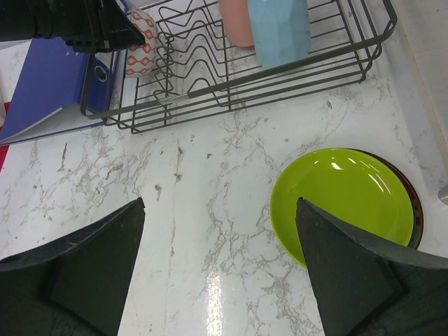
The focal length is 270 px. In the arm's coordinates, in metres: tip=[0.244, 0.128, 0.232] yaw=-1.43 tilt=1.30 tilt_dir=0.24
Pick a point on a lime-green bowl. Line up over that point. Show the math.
Lime-green bowl: pixel (343, 196)
Going straight down, the gripper lands at: (276, 253)
Gap right in the image ≈ 0.087 m
Gap up in the image ≈ 0.060 m
Image right, in the arm's axes = (cos(yaw), sin(yaw)) = (cos(-1.43), sin(-1.43)) = (0.140, -0.990)
Image up, in the arm's axes = (-sin(yaw), cos(yaw)) = (0.990, 0.140)
Move = gap right · image right + gap up · image up = 0.087 · (0.140, -0.990) + 0.060 · (0.990, 0.140) = (0.072, -0.078) m
Target = tip + move = (0.244, 0.128) + (0.072, -0.078) = (0.316, 0.050) m
Distance to move = √(0.072² + (-0.078)²) = 0.106 m
Lined up before the move (within 0.02 m)? 0.106 ≥ 0.02, so no
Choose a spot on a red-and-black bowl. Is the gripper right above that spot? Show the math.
Red-and-black bowl: pixel (413, 203)
Going straight down, the gripper lands at: (276, 253)
Gap right in the image ≈ 0.157 m
Gap up in the image ≈ 0.042 m
Image right, in the arm's axes = (cos(yaw), sin(yaw)) = (cos(-1.43), sin(-1.43)) = (0.140, -0.990)
Image up, in the arm's axes = (-sin(yaw), cos(yaw)) = (0.990, 0.140)
Move = gap right · image right + gap up · image up = 0.157 · (0.140, -0.990) + 0.042 · (0.990, 0.140) = (0.064, -0.150) m
Target = tip + move = (0.244, 0.128) + (0.064, -0.150) = (0.308, -0.022) m
Distance to move = √(0.064² + (-0.150)²) = 0.163 m
Lined up (within 0.02 m)? 0.163 ≥ 0.02, so no
